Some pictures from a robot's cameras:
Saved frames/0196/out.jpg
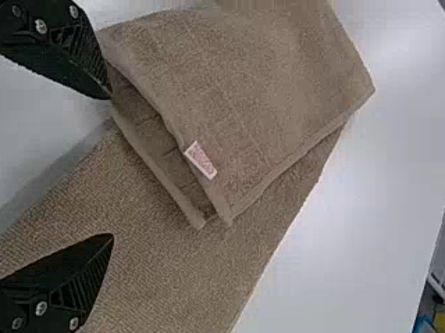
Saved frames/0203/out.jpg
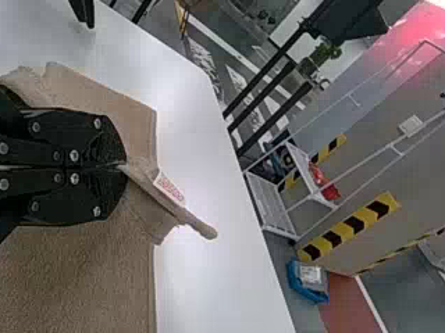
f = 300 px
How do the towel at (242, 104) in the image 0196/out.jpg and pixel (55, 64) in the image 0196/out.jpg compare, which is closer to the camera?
Pixel (55, 64) in the image 0196/out.jpg.
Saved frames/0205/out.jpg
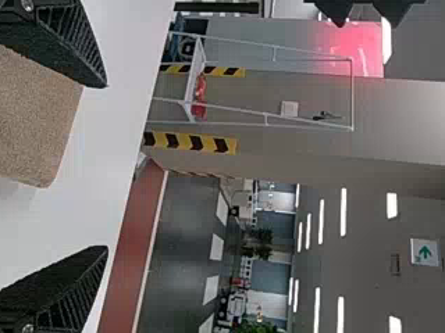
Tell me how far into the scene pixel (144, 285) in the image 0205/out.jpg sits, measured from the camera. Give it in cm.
290.8 centimeters.
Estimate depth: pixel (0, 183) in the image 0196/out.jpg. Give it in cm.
17.7 centimeters.
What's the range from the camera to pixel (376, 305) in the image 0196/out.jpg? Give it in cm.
31.7 centimeters.
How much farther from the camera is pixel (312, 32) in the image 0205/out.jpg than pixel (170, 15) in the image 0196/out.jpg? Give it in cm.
230.2 centimeters.
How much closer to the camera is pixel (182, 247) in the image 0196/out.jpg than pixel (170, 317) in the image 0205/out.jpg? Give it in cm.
361.8 centimeters.
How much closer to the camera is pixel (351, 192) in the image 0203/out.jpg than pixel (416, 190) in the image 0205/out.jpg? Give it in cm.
41.5 centimeters.
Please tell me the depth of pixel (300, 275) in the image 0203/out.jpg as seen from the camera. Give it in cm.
195.1 centimeters.
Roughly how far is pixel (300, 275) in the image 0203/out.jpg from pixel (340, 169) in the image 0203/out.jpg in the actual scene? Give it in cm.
84.6 centimeters.
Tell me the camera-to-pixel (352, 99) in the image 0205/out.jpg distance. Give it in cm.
205.5 centimeters.
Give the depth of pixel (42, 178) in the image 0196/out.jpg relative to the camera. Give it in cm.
18.8 centimeters.
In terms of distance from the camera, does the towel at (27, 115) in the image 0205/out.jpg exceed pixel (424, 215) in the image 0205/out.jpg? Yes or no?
No.
